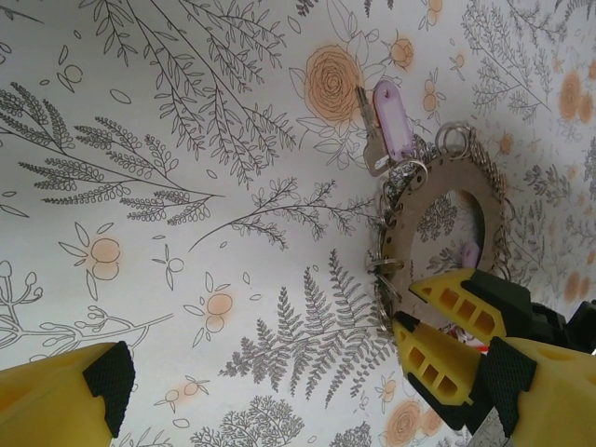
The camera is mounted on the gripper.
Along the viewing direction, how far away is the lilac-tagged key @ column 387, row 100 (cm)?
21.3 cm.
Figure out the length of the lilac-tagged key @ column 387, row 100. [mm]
49 mm.
